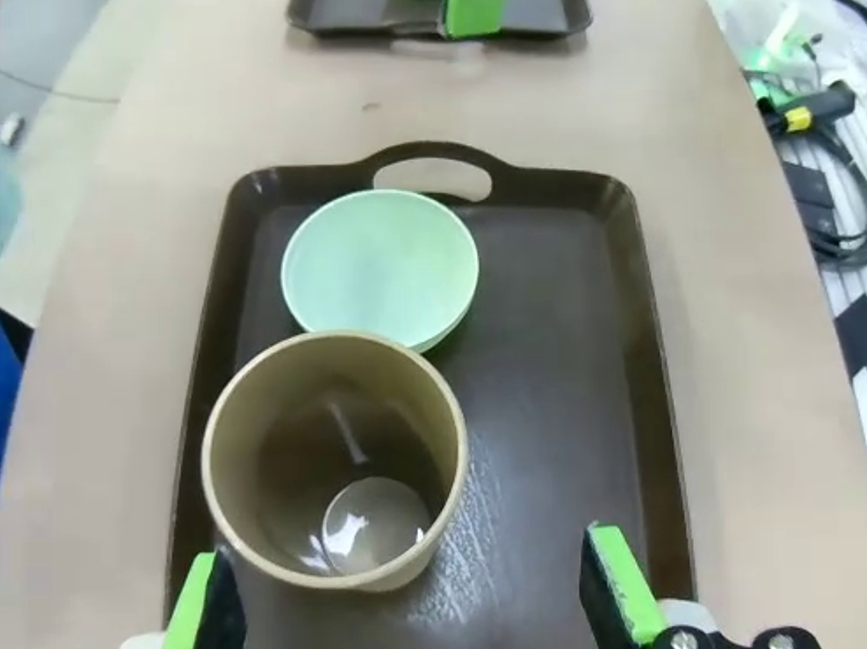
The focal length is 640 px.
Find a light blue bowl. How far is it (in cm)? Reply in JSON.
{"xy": [381, 263], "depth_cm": 40.4}
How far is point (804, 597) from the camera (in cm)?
34.2
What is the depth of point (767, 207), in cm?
47.5
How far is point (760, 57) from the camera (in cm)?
78.1
